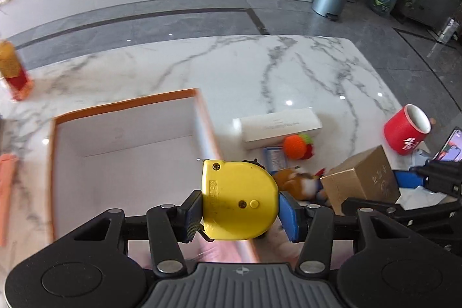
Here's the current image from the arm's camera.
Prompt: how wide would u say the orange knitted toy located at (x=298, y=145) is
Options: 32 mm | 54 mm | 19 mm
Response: 54 mm

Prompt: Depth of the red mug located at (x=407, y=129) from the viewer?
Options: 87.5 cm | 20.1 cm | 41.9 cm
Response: 41.9 cm

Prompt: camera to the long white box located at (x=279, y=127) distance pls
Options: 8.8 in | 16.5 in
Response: 16.5 in

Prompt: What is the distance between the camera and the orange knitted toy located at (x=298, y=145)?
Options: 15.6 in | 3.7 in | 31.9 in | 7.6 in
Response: 15.6 in

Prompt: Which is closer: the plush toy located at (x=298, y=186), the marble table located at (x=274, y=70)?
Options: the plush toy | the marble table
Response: the plush toy

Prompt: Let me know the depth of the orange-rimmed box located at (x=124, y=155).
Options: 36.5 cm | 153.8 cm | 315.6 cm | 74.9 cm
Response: 36.5 cm

